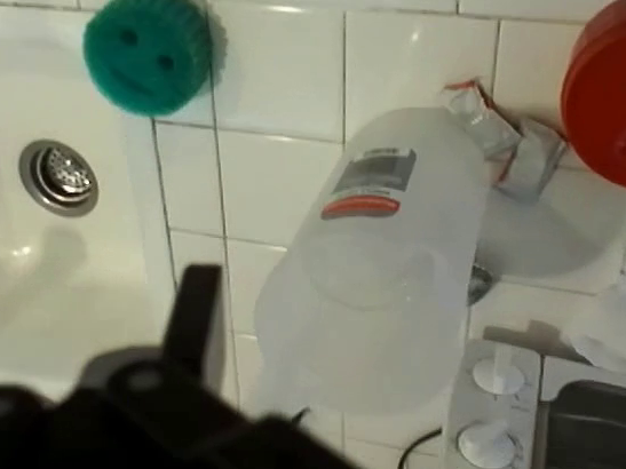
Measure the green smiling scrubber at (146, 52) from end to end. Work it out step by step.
Actual size ≈ 10.3 cm
Edge pixels: (102, 93), (197, 7)
Size in the image = √((197 - 102)² + (93 - 7)²) = 128 px
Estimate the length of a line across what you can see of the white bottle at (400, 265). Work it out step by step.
Actual size ≈ 10.6 cm
Edge pixels: (291, 247), (468, 277)
Size in the image = √((468 - 291)² + (277 - 247)²) = 180 px
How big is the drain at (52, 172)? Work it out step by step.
Actual size ≈ 11.2 cm
Edge pixels: (26, 146), (90, 210)
Size in the image = √((90 - 26)² + (210 - 146)²) = 91 px
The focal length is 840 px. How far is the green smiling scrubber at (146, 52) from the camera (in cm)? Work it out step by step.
Depth = focal length × actual size / size in the image = 840 × 10.3 / 128 = 67.6 cm
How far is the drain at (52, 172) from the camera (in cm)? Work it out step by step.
Depth = focal length × actual size / size in the image = 840 × 11.2 / 91 = 103.4 cm
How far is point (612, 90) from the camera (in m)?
0.518
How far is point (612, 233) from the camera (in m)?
0.641
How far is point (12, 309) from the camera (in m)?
1.086
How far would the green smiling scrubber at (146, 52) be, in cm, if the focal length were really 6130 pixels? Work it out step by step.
Depth = focal length × actual size / size in the image = 6130 × 10.3 / 128 = 493.3 cm
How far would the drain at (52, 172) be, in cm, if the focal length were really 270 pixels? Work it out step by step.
Depth = focal length × actual size / size in the image = 270 × 11.2 / 91 = 33.2 cm
